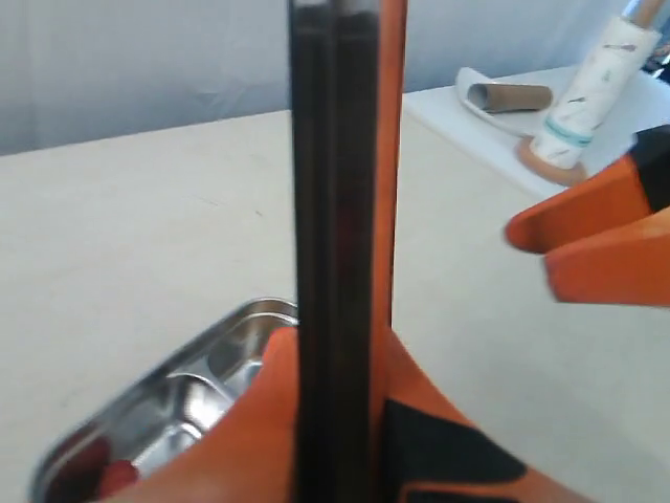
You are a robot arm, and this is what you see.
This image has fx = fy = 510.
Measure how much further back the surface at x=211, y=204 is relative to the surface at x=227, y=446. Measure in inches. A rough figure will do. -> around 20 inches
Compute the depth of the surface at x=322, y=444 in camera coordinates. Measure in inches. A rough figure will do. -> around 3 inches
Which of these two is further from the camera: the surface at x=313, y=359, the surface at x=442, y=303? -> the surface at x=442, y=303
